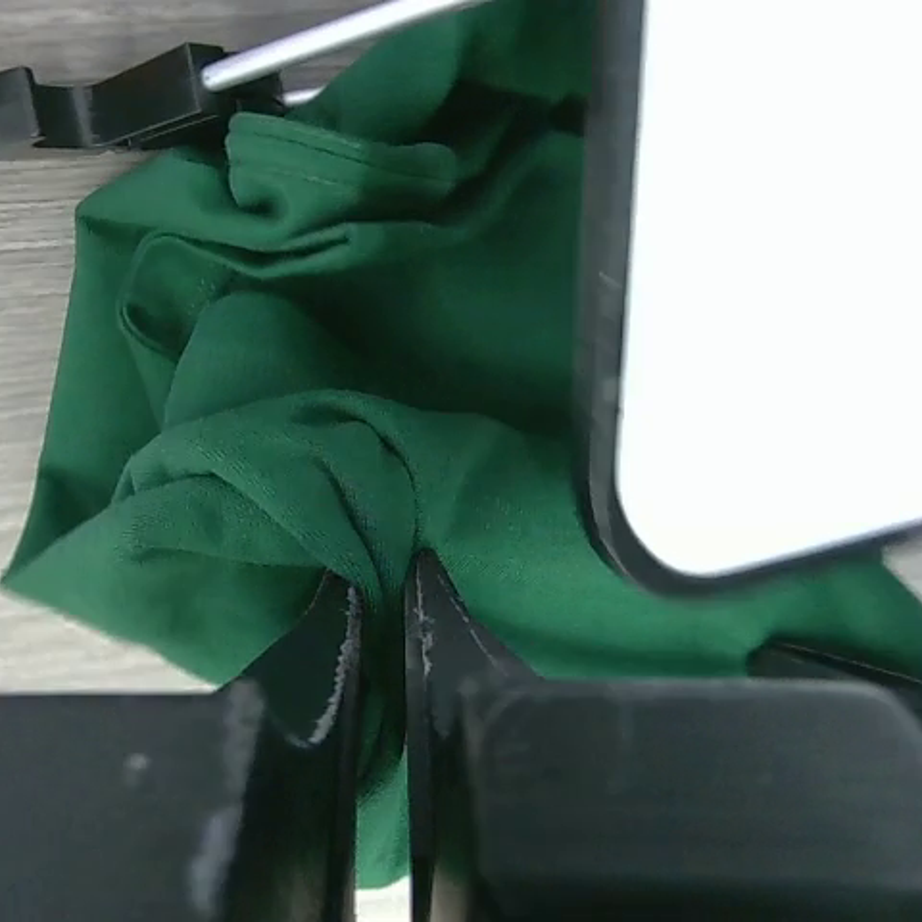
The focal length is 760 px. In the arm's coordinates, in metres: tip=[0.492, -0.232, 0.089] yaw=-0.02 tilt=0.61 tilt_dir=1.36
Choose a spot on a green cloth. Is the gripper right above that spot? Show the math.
Green cloth: pixel (319, 340)
Going straight down, the gripper lands at: (361, 462)
Error right in the image ≈ -0.012 m
Error up in the image ≈ 0.039 m
Image right, in the arm's axes = (cos(yaw), sin(yaw)) = (cos(-0.02), sin(-0.02)) = (1.000, -0.020)
Image up, in the arm's axes = (-sin(yaw), cos(yaw)) = (0.020, 1.000)
Move = error right · image right + error up · image up = -0.012 · (1.000, -0.020) + 0.039 · (0.020, 1.000) = (-0.011, 0.039) m
Target = tip + move = (0.492, -0.232) + (-0.011, 0.039) = (0.481, -0.193) m
Length of the move = √((-0.011)² + 0.039²) = 0.041 m
Lined up (within 0.02 m)? 0.041 ≥ 0.02, so no
